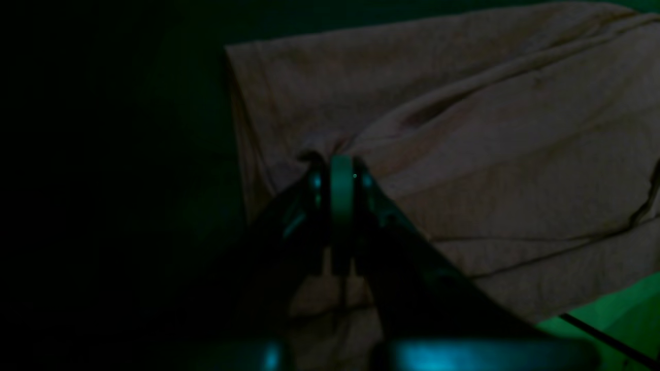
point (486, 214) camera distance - 20.7 cm.
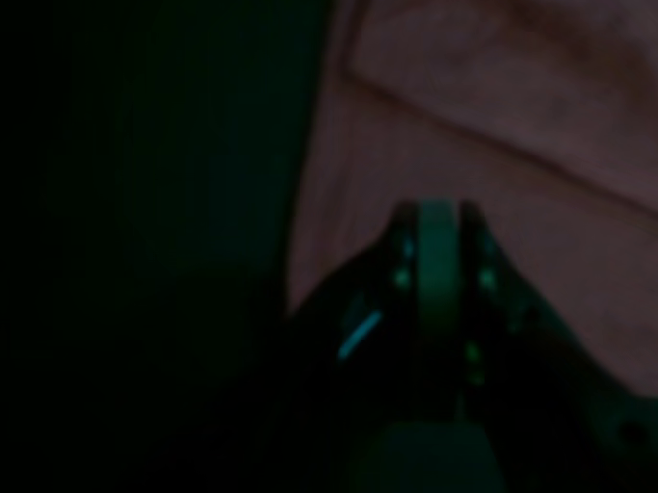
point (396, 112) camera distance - 20.7 cm.
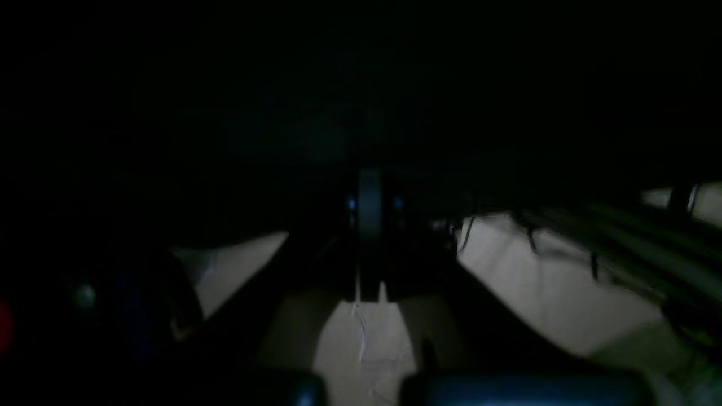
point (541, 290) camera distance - 110.7 cm.
